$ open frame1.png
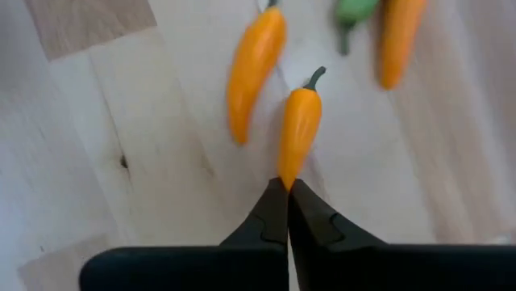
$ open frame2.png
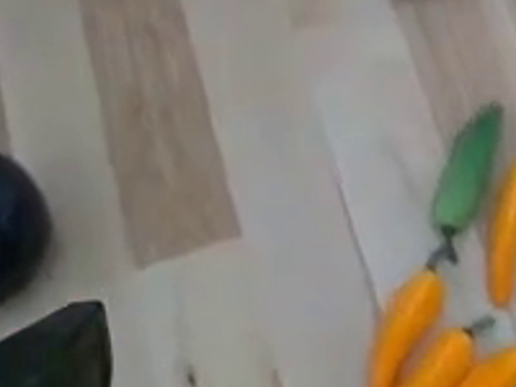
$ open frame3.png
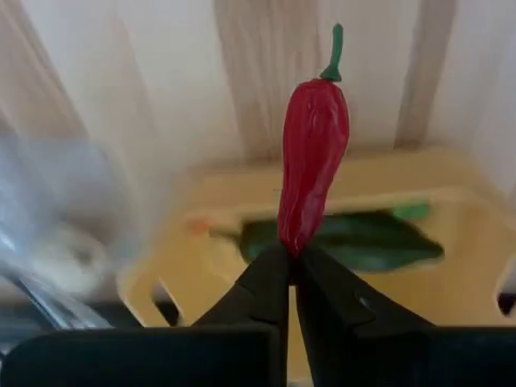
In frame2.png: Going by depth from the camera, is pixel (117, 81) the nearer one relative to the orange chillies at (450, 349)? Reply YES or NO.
NO
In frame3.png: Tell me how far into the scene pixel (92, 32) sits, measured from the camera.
around 16.6cm
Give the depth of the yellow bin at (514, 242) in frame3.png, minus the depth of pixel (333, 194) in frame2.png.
-16.4cm
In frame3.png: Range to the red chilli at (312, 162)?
around 9.5cm
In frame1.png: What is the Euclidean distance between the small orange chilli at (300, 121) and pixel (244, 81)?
around 2.8cm
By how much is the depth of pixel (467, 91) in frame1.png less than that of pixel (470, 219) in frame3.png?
8.9cm
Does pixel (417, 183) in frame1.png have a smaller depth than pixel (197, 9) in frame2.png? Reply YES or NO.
YES
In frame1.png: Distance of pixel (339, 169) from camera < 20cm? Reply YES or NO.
YES
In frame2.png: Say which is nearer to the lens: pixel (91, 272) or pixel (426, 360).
pixel (426, 360)
